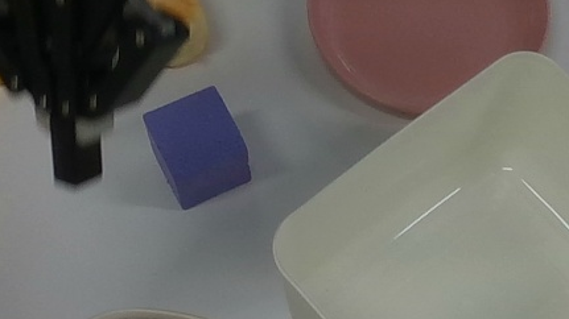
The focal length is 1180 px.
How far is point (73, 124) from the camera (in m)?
0.566
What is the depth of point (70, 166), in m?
0.572
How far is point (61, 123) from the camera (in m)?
0.565
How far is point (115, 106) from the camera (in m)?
0.547
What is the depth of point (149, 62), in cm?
53.1
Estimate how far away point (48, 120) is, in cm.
57.5
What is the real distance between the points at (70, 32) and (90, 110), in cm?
3.9
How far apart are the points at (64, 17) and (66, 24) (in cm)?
0.4
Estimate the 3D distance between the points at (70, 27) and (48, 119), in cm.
6.1
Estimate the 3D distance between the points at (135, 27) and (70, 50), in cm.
3.3
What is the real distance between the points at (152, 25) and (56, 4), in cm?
4.7
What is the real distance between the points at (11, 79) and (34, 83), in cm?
1.5
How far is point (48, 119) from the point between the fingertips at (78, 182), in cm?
3.6
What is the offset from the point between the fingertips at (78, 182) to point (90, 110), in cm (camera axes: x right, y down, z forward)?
1.4, -3.4, -3.7
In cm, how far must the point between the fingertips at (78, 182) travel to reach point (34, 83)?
5.5
